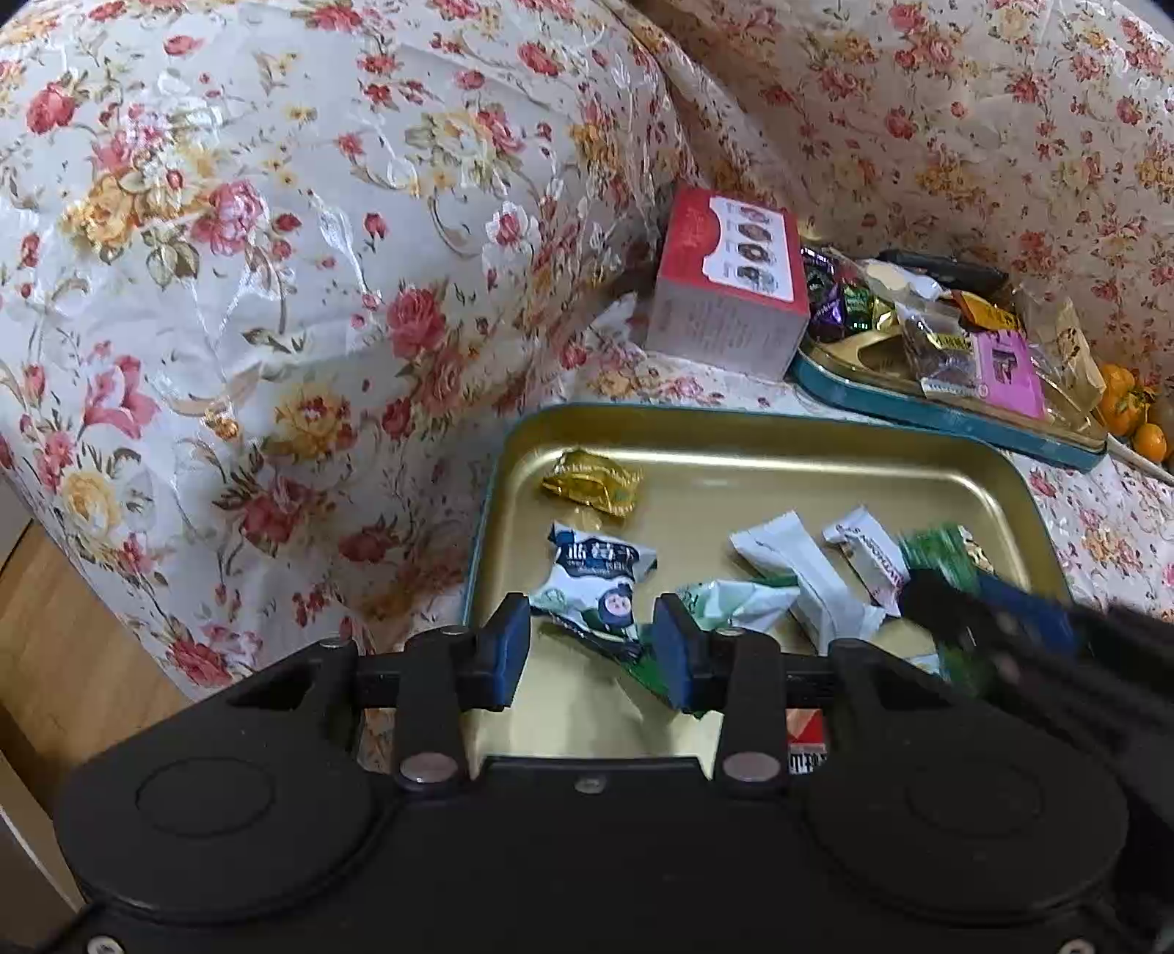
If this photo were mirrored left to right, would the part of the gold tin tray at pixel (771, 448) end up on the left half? yes
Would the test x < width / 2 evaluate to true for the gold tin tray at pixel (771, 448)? no
